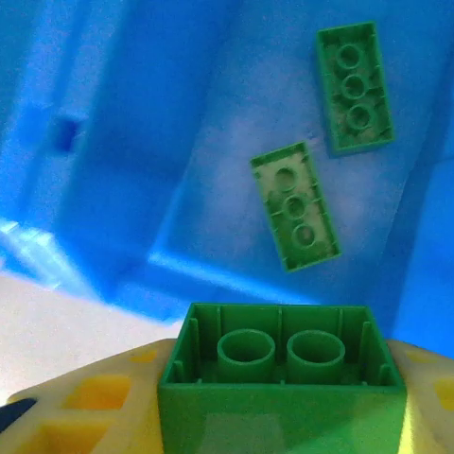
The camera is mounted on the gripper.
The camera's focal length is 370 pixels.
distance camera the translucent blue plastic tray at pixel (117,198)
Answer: 5.7 inches
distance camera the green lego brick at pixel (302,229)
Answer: 7.8 inches
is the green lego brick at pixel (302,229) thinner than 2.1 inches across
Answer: yes
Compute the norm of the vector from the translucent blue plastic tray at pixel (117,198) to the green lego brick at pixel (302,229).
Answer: 3.7 inches
